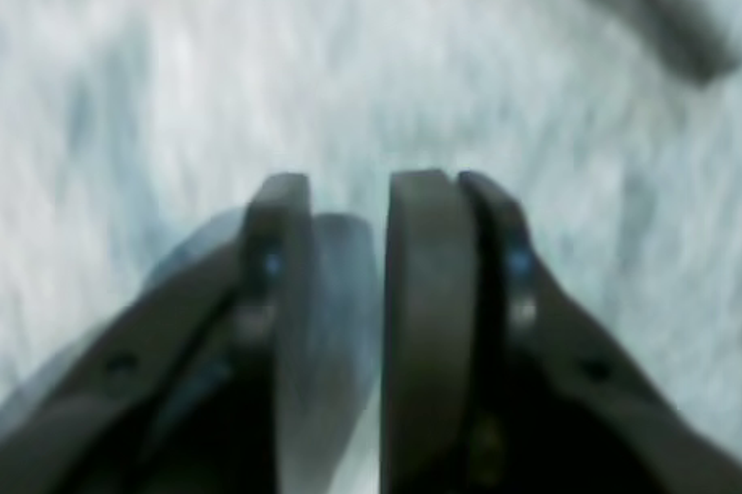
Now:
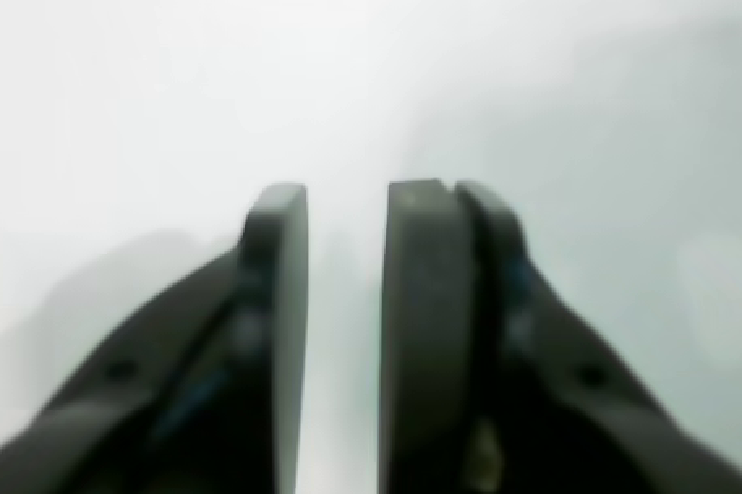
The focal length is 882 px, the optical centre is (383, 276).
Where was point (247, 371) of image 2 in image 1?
on the gripper
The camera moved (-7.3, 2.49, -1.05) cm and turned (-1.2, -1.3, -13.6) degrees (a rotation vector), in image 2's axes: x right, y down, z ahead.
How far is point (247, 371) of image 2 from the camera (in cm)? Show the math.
Match in image 1: it moves with the camera, so can't triangulate
Depth by eye ≈ 8.8 cm
